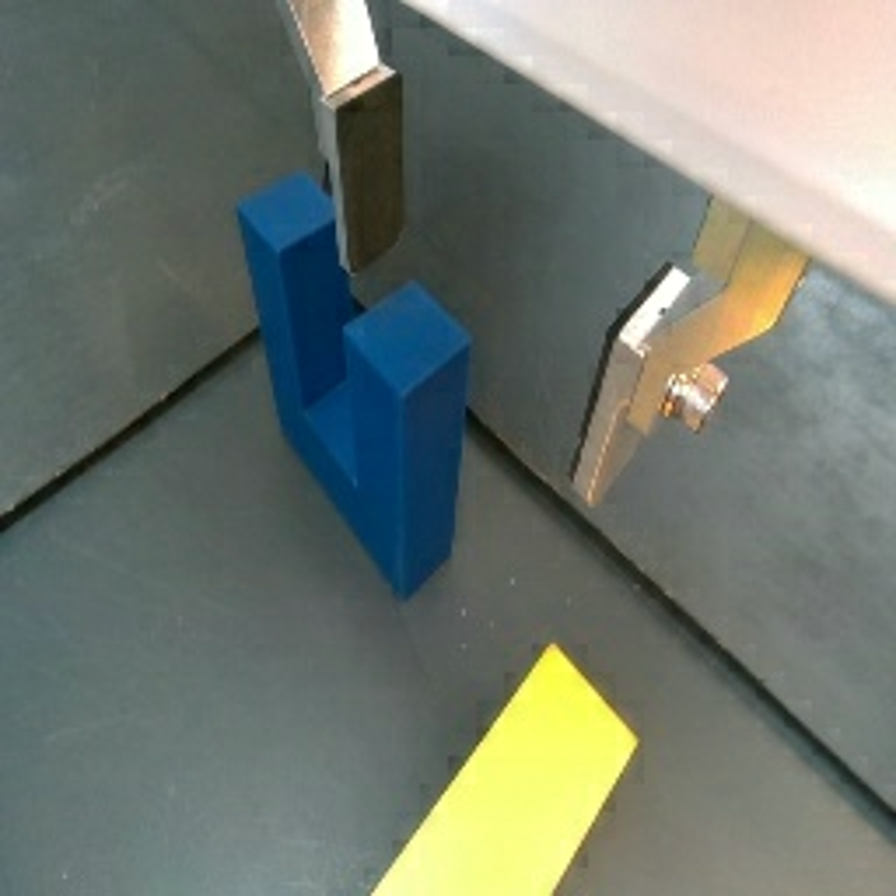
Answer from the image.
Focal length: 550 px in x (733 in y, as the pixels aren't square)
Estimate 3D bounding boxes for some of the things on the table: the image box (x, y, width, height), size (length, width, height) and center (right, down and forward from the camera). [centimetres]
1. blue U-shaped block: [238, 175, 231, 423]; [9.7, 3.2, 10.0]; [-3.9, -1.3, 22.8] cm

